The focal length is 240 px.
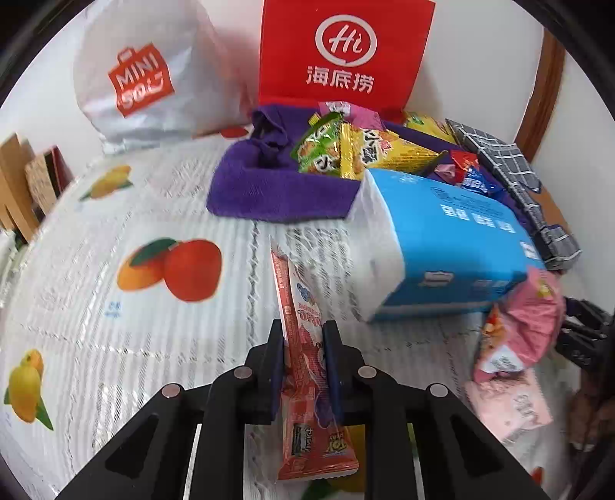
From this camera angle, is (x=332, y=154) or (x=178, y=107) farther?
(x=178, y=107)

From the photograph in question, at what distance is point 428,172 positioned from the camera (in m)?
0.156

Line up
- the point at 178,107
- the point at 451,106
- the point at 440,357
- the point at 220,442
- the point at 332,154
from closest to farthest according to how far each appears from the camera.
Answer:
the point at 220,442 → the point at 440,357 → the point at 332,154 → the point at 178,107 → the point at 451,106

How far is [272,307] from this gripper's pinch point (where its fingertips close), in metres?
0.022

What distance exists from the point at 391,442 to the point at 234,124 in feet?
1.263

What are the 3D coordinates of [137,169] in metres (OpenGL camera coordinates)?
(-0.202, 0.119, -0.217)

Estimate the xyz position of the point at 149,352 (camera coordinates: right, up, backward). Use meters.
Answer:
(-0.088, -0.049, -0.108)

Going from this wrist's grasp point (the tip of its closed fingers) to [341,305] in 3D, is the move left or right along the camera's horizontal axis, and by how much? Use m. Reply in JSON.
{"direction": "right", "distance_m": 0.024}

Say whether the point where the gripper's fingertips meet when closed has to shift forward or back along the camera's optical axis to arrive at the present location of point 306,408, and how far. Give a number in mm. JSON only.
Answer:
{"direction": "back", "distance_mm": 47}

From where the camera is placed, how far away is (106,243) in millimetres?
149

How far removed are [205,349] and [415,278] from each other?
113mm

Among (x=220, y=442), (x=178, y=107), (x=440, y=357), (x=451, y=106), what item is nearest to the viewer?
(x=220, y=442)

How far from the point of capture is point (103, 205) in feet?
0.581

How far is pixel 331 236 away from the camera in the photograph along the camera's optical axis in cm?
17.7

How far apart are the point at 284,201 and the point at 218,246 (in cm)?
5.7

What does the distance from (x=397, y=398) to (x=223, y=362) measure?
0.293ft

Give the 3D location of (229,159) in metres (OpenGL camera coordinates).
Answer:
(-0.058, 0.086, -0.168)

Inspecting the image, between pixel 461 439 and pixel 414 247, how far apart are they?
83mm

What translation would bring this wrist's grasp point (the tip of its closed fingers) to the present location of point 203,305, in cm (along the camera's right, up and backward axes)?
(-6.0, 1.2, -0.2)

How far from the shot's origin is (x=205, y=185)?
203 mm

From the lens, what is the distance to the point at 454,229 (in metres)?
0.110

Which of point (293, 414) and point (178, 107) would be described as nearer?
point (293, 414)

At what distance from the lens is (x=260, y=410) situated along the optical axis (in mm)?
63

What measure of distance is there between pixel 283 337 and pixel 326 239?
93 millimetres

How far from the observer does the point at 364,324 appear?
0.137 metres

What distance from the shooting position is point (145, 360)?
0.105 m

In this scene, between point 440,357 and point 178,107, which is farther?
point 178,107
